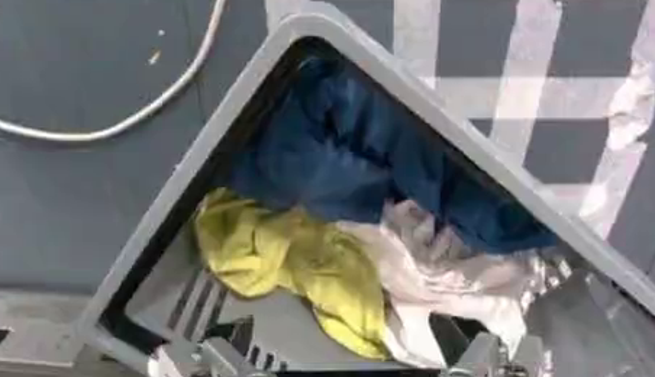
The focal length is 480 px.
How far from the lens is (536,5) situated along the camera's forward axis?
0.43 m

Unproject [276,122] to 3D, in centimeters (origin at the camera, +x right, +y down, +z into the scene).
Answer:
(-4.2, -5.4, 39.8)

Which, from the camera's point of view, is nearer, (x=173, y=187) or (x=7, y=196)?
(x=173, y=187)

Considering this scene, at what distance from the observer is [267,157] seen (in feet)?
1.35

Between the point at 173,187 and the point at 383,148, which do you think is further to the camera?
the point at 383,148

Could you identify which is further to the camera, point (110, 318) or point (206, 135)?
point (110, 318)

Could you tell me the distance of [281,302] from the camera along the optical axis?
47.9cm

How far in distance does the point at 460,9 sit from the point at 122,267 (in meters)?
0.35

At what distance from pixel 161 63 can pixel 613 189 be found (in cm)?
49.0

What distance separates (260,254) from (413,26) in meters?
0.25

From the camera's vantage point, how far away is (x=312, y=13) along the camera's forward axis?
0.678 ft

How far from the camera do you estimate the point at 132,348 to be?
1.188 ft

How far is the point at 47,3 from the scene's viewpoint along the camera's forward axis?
45.8cm

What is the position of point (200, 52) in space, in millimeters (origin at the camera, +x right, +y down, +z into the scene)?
(-123, -130, 470)

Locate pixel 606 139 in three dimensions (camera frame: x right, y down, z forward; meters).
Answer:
(0.283, -0.049, 0.487)

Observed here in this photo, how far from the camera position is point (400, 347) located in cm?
48.9

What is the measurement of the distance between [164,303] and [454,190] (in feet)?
0.90

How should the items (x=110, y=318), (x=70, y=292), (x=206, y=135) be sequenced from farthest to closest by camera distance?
(x=70, y=292) → (x=110, y=318) → (x=206, y=135)

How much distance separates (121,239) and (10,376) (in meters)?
0.19

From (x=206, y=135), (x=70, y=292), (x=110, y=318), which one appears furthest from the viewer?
(x=70, y=292)

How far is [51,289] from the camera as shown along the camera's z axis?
25.20 inches

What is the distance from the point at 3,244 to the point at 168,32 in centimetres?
37.4

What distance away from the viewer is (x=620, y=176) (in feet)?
1.66
